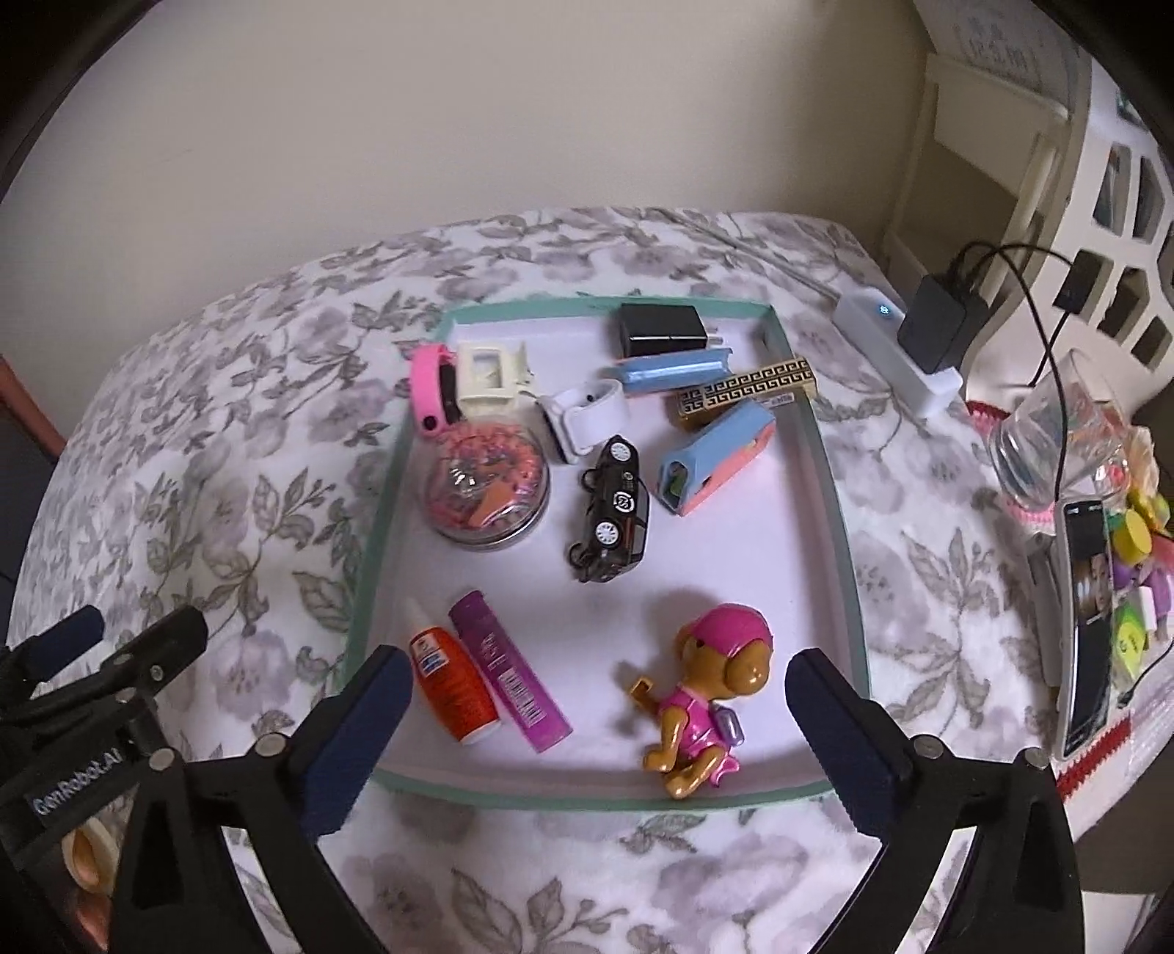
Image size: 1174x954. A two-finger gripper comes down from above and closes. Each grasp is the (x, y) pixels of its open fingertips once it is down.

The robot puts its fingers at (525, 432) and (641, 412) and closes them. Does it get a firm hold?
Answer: Yes

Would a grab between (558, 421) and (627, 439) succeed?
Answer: No

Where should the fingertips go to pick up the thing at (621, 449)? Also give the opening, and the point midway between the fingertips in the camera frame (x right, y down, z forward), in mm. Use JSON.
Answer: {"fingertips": [[538, 465], [650, 425]], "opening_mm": 64, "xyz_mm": [0, -38, 235]}

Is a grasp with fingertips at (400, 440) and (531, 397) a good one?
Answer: Yes

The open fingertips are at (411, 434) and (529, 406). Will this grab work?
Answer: Yes

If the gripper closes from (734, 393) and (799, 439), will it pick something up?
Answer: No

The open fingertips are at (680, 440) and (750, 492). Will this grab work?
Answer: Yes

